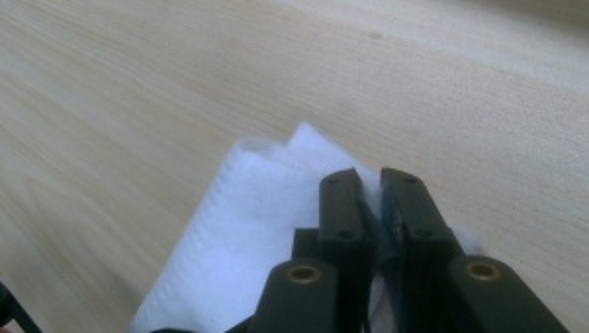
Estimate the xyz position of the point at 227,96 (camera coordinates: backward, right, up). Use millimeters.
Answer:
(-169, -26, 27)

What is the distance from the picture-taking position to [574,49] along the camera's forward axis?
0.365 feet

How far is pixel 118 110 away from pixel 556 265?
0.598 ft

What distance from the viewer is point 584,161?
105 mm

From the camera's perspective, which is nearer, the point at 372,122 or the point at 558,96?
the point at 558,96

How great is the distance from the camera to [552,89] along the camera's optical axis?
11.2 centimetres

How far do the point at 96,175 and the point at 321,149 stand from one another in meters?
0.113

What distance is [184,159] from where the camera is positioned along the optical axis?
0.571 feet

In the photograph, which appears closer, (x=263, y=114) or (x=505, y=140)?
(x=505, y=140)

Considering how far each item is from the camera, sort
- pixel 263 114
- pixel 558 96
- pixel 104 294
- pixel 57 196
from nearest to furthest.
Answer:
pixel 558 96, pixel 263 114, pixel 104 294, pixel 57 196

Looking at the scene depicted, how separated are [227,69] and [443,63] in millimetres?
84

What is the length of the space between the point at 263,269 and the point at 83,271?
0.401 ft

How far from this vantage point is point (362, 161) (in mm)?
136

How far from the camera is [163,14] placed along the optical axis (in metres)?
0.196

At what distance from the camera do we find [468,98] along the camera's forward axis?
0.123 metres

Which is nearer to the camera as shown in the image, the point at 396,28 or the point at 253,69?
the point at 396,28

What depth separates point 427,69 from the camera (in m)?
0.131

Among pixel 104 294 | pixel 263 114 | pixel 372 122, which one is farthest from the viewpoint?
pixel 104 294

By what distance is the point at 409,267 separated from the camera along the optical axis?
69 mm

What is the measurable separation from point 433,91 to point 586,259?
6.3 centimetres

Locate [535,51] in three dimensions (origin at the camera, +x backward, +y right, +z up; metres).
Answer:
(-0.116, 0.068, 0.033)

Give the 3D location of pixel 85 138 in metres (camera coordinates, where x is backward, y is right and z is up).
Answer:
(-0.206, -0.097, 0.013)
